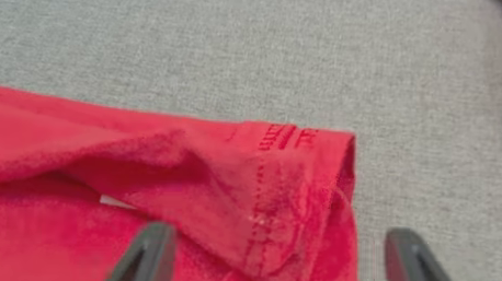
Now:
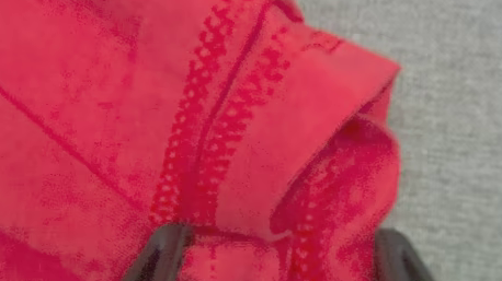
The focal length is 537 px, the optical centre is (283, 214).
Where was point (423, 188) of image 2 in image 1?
[367, 269]
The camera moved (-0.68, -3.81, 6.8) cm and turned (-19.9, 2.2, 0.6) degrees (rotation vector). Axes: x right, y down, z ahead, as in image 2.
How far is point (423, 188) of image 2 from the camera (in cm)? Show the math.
Match in image 1: (367, 269)
Lens distortion: small
With the camera's turn undone = (367, 269) rotated by (19.9, -2.2, -0.6) degrees = (347, 79)
Parallax in y = 79 − 188 = -109 px
Pixels from centre = 79 − 214 = -135 px
Depth = (focal length × move down − pixels from centre × move ahead) / parallax = (537 × (-3.81) − (-135) × 6.8) / (-109) = (-2045.97 − (-918)) / (-109) = -1127.97 / (-109) = 10.3 cm
